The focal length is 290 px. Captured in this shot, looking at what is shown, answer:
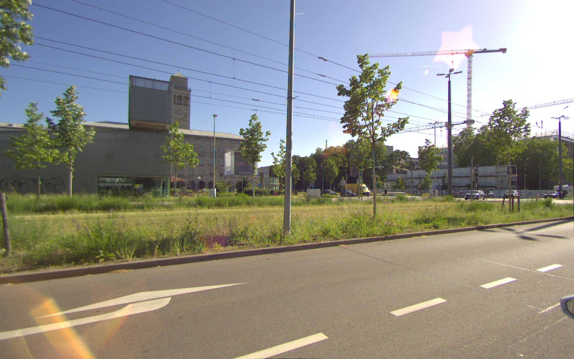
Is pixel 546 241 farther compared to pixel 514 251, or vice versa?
pixel 546 241

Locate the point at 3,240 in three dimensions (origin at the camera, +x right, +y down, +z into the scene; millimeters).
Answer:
(-4976, 977, 5131)

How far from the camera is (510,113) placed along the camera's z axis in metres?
15.8

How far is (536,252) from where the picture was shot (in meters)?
6.81

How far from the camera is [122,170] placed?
32613 millimetres

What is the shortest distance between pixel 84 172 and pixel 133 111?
26.6ft

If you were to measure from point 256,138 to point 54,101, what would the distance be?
1054cm

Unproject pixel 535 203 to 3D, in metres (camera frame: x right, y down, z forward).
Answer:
(13.38, 1.14, 16.00)

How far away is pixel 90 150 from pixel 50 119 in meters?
19.6

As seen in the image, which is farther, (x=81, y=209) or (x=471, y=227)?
(x=81, y=209)

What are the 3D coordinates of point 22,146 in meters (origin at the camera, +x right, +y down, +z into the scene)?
(-22.43, -2.81, 24.78)

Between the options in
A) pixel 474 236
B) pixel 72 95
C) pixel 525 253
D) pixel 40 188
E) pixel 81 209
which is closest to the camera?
pixel 525 253

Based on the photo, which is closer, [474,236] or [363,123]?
[474,236]

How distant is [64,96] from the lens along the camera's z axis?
1479cm

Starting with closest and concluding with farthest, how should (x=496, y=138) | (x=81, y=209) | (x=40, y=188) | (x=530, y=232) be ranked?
(x=530, y=232) → (x=81, y=209) → (x=496, y=138) → (x=40, y=188)

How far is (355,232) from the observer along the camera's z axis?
821cm

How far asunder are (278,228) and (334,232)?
1.68m

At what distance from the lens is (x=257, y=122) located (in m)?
19.1

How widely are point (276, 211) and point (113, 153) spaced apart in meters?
27.3

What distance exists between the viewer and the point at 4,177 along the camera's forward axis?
28.1 metres

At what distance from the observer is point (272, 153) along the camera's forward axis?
37.1 m

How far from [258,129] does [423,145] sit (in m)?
19.8

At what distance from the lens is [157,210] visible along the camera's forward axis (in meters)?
13.0
